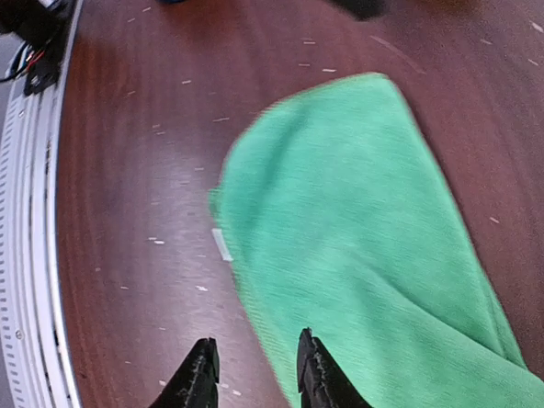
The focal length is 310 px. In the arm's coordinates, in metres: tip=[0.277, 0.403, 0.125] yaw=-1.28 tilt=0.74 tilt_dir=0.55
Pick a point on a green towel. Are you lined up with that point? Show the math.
Green towel: pixel (336, 214)
Going straight down, the gripper lands at: (294, 318)
Gap right in the image ≈ 0.028 m
Gap up in the image ≈ 0.064 m
Image right, in the arm's axes = (cos(yaw), sin(yaw)) = (cos(-1.28), sin(-1.28)) = (0.287, -0.958)
Image up, in the arm's axes = (-sin(yaw), cos(yaw)) = (0.958, 0.287)
Move = gap right × image right + gap up × image up = 0.028 × (0.287, -0.958) + 0.064 × (0.958, 0.287) = (0.069, -0.008) m
Goal = tip + move = (0.277, 0.403) + (0.069, -0.008) = (0.346, 0.395) m
Distance to move = √(0.069² + (-0.008)²) = 0.069 m
Lined up (within 0.02 m)? 0.069 ≥ 0.02, so no
